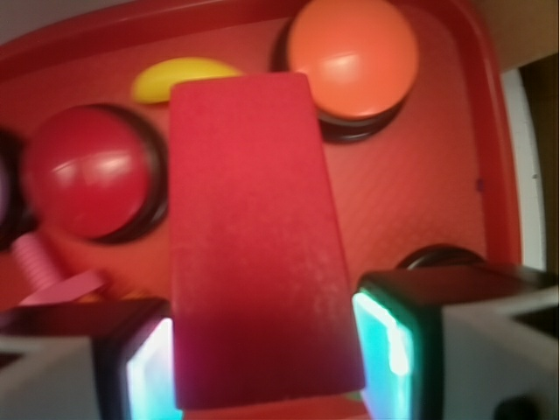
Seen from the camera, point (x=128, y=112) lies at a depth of 0.155 metres.
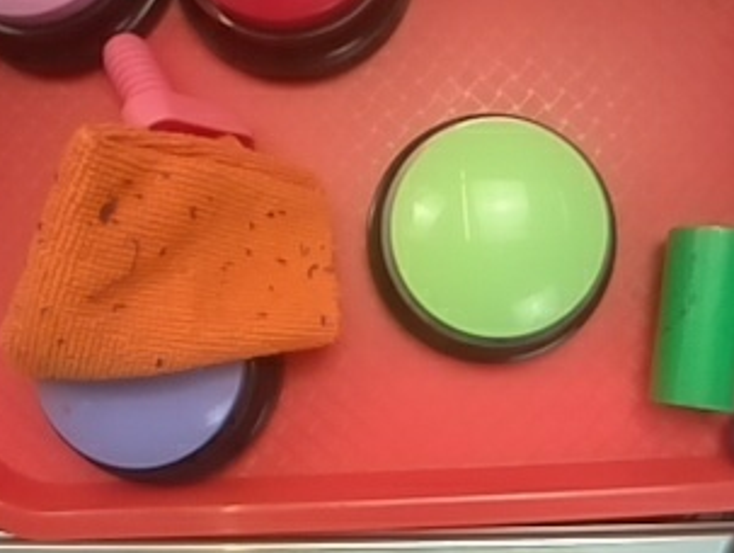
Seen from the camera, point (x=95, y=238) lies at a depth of 0.221 metres.
